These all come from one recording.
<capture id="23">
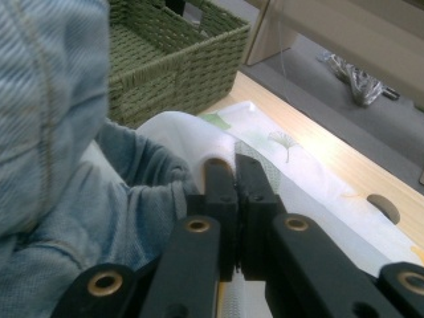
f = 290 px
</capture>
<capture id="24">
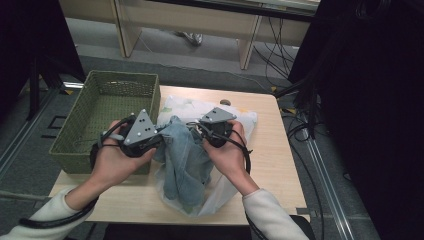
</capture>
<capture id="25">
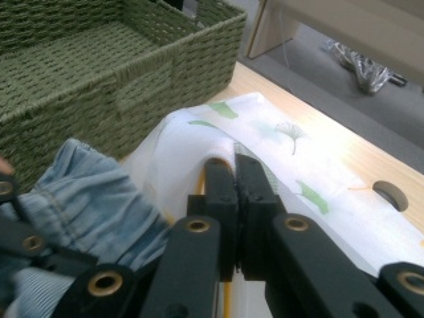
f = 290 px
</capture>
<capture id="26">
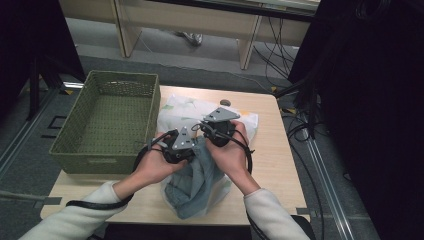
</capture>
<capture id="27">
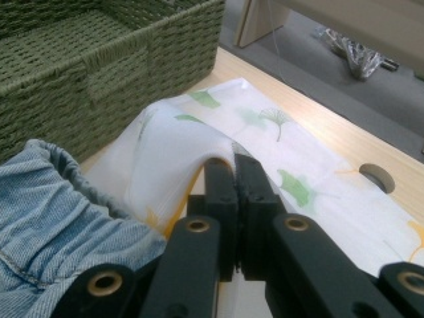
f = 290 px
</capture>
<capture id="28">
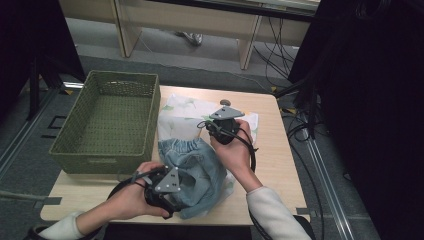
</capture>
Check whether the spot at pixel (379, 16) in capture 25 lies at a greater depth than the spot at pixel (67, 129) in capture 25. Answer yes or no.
Yes.

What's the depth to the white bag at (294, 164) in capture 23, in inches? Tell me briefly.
I'd say 16 inches.

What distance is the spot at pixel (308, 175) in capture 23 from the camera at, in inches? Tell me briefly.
16 inches, roughly.

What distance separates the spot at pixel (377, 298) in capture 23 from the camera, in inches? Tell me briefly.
It's about 2 inches away.

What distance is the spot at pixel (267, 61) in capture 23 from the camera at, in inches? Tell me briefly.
Depth: 77 inches.

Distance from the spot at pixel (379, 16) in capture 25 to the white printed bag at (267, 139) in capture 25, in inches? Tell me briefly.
About 51 inches, straight-line.

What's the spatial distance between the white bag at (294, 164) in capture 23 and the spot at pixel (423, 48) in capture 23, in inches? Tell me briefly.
It's about 50 inches.

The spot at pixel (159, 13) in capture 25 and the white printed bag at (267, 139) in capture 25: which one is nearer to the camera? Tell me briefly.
The white printed bag at (267, 139) in capture 25 is in front.

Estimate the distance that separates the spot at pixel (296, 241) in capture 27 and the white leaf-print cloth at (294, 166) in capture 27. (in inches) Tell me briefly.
Just about 13 inches.

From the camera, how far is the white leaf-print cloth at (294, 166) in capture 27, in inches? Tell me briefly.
I'd say 15 inches.

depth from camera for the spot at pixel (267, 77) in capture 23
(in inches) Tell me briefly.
Maybe 73 inches.

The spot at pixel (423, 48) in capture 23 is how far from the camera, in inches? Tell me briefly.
I'd estimate 50 inches.

